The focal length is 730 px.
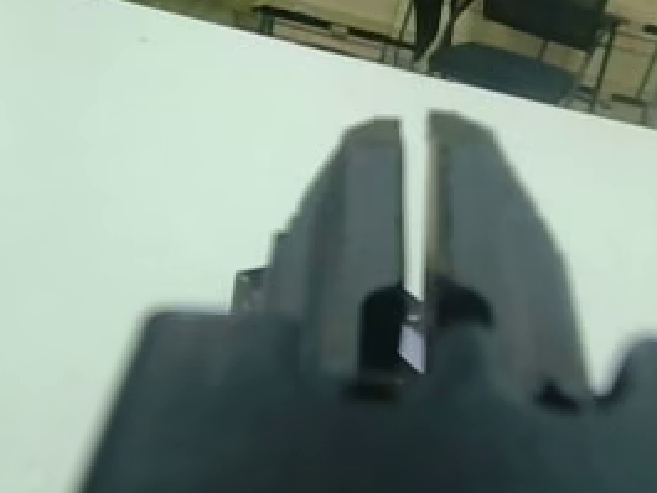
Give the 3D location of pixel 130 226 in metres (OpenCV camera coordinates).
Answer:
(-0.084, -0.009, 0.323)

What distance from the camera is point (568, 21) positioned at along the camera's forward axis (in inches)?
97.70

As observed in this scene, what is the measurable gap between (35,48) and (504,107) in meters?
0.362

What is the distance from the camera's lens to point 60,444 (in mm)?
213

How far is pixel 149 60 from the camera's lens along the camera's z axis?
52.7 cm

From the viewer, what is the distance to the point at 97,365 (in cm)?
24.3

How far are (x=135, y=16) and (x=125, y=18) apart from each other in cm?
1.6

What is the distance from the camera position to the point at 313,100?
0.530m

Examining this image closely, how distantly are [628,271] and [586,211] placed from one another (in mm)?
72

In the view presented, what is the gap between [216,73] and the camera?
21.03 inches

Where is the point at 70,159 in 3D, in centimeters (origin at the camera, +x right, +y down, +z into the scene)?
(-12.4, -4.3, 36.7)

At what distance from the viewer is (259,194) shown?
37.4 centimetres

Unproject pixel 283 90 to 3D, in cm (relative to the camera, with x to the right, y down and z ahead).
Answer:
(-3.3, -11.4, 53.4)

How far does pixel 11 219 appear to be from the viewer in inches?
12.17

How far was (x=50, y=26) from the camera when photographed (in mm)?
555
